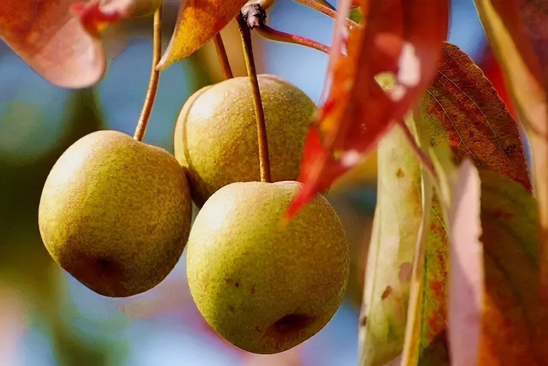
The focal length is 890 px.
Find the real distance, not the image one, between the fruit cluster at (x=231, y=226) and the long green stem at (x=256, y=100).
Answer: approx. 2.7 cm
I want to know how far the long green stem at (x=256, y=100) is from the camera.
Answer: approx. 17.1 cm
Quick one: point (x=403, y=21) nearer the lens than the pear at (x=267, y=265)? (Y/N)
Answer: Y
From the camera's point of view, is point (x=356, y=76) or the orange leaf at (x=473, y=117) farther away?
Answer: the orange leaf at (x=473, y=117)
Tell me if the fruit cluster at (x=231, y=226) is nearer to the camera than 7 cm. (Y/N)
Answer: N
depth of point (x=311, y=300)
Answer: approx. 15.9 cm
